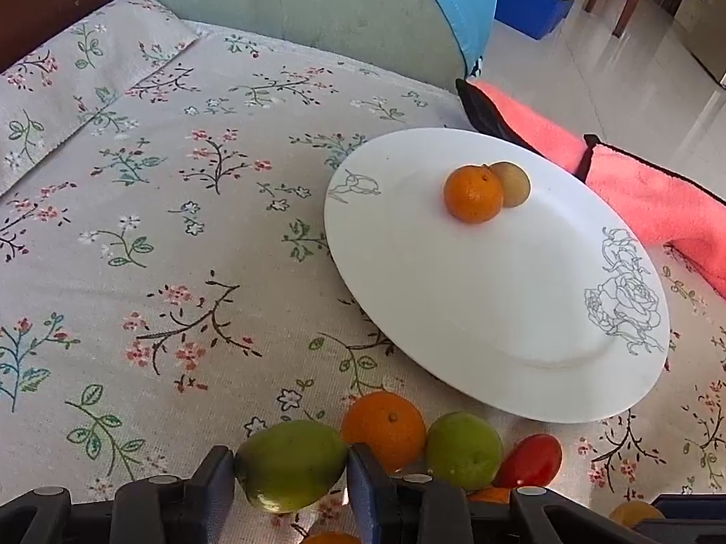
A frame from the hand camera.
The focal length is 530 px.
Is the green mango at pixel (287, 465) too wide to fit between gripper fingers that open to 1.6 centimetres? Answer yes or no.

Yes

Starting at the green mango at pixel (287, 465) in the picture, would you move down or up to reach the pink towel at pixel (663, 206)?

up

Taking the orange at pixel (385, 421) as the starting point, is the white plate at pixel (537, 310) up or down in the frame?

up

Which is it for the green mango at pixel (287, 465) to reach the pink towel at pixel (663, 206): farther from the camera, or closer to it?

farther

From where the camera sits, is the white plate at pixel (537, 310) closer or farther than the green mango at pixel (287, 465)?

farther

